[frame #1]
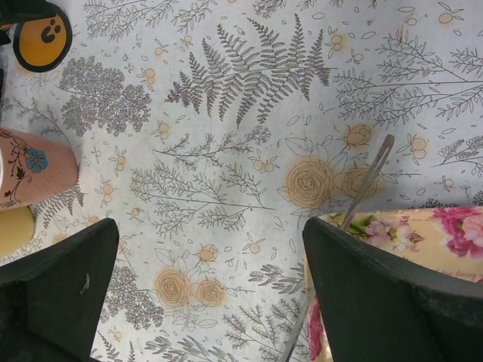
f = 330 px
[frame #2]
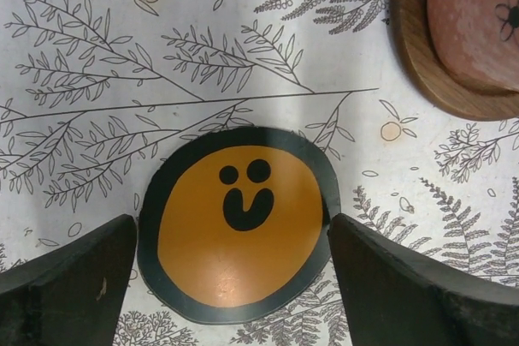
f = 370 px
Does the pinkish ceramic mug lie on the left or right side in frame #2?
right
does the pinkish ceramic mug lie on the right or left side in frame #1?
left
